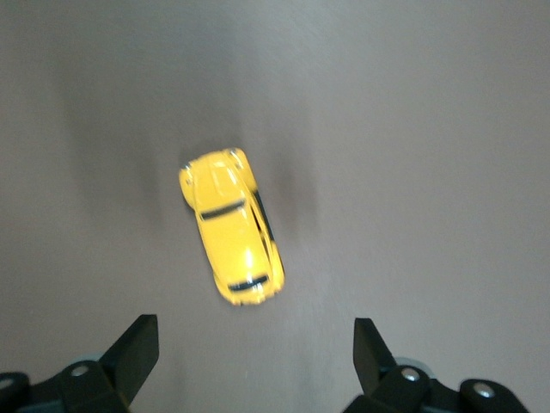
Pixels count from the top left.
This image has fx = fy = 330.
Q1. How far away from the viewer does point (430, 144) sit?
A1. 236 mm.

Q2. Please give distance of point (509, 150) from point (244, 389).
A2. 262 mm.

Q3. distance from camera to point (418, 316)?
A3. 247 mm.

